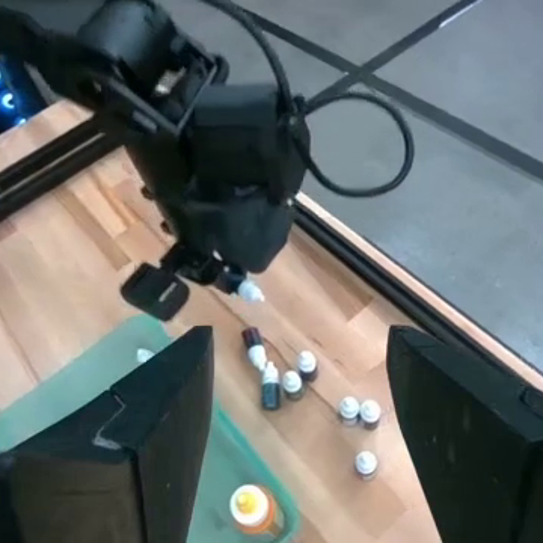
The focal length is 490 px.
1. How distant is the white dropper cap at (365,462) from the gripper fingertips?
about 37.2 centimetres
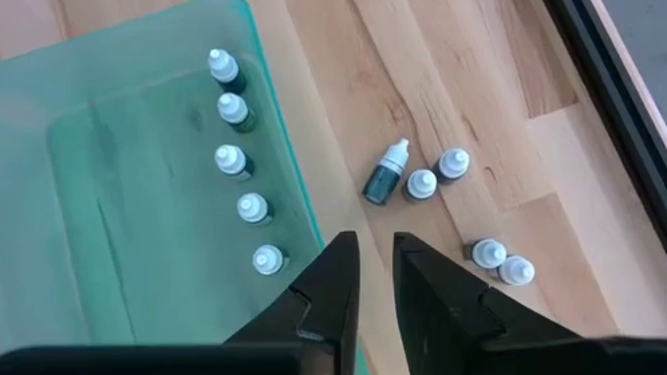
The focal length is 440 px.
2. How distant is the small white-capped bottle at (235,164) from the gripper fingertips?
about 18.4 centimetres
